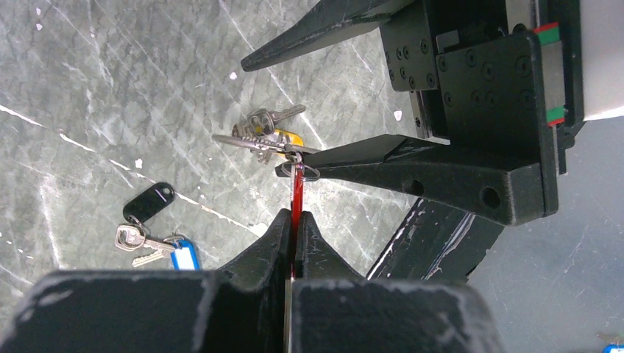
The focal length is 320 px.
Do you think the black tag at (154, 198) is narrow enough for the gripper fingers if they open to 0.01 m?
No
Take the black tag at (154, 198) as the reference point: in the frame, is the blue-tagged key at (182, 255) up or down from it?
down
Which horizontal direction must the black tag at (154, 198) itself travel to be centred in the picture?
right
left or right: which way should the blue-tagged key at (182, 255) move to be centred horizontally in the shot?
right
